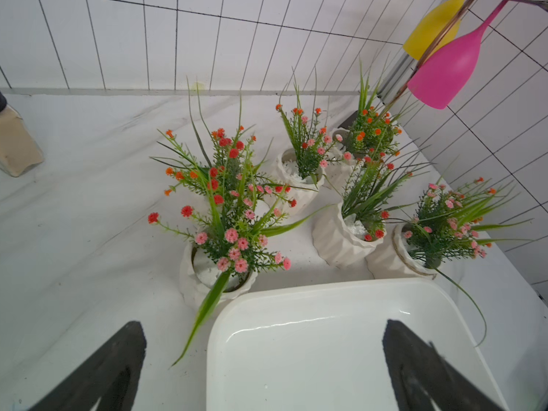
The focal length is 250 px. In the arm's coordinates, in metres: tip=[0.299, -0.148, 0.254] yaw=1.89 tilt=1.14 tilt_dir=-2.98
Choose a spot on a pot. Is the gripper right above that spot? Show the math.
Pot: at (343, 250)
Spot straight below the gripper: (189, 369)
Offset right in the image ≈ 0.197 m
Offset up in the image ≈ 0.139 m
Image right, in the arm's axes = (cos(yaw), sin(yaw)) = (cos(1.89), sin(1.89)) = (-0.314, 0.949)
Image up, in the arm's axes = (-sin(yaw), cos(yaw)) = (-0.949, -0.314)
Move = offset right * image right + offset up * image up = 0.197 * (-0.314, 0.949) + 0.139 * (-0.949, -0.314) = (-0.194, 0.143) m
New position = tip + move = (0.299, -0.148) + (-0.194, 0.143) = (0.105, -0.005) m
Distance to move = sqrt((-0.194)^2 + 0.143^2) = 0.241 m
Lined up (within 0.02 m)? 0.241 >= 0.02, so no
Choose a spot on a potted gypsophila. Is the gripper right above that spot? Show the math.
Potted gypsophila: at (347, 229)
Spot straight below the gripper: (189, 369)
Offset right in the image ≈ 0.187 m
Offset up in the image ≈ 0.155 m
Image right, in the arm's axes = (cos(yaw), sin(yaw)) = (cos(1.89), sin(1.89)) = (-0.314, 0.949)
Image up, in the arm's axes = (-sin(yaw), cos(yaw)) = (-0.949, -0.314)
Move = offset right * image right + offset up * image up = 0.187 * (-0.314, 0.949) + 0.155 * (-0.949, -0.314) = (-0.206, 0.129) m
New position = tip + move = (0.299, -0.148) + (-0.206, 0.129) = (0.093, -0.019) m
Distance to move = sqrt((-0.206)^2 + 0.129^2) = 0.243 m
Lined up (within 0.02 m)? 0.243 >= 0.02, so no
